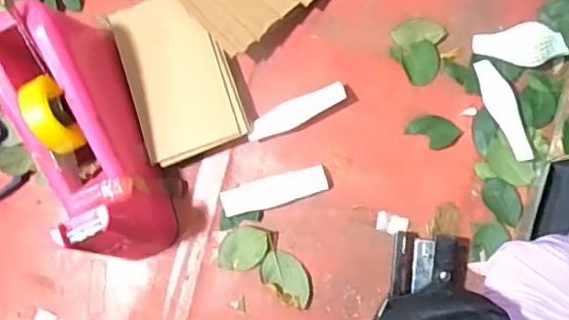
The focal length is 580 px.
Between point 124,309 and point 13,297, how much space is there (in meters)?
0.105

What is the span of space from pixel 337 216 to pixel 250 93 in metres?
0.130

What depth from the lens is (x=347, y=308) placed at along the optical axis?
0.469m

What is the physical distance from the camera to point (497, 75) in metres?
0.458

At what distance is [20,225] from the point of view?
0.518 meters

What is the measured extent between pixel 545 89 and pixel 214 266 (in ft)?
1.009

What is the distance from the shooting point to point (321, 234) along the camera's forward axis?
48.0 centimetres

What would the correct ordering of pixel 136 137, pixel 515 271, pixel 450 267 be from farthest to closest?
pixel 136 137 > pixel 450 267 > pixel 515 271

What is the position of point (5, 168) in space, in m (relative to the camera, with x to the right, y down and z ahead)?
(-0.242, 0.007, 0.510)

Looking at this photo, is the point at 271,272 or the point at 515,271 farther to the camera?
the point at 271,272

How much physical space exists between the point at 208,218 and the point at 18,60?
7.59 inches

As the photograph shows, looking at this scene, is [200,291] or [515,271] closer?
[515,271]

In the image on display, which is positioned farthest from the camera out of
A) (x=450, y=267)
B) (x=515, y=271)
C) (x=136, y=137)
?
(x=136, y=137)

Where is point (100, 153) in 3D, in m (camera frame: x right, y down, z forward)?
(-0.138, -0.005, 0.439)

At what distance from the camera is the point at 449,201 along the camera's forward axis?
0.466 meters

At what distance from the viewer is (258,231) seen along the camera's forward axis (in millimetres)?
484

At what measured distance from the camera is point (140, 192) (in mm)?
458

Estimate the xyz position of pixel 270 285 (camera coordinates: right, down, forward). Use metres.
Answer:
(-0.011, 0.104, 0.477)

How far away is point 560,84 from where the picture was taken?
1.496ft

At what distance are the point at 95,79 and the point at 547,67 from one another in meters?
0.361

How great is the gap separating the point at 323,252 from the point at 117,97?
213 mm

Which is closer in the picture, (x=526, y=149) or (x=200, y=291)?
(x=526, y=149)

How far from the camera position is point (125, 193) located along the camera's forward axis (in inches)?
17.32
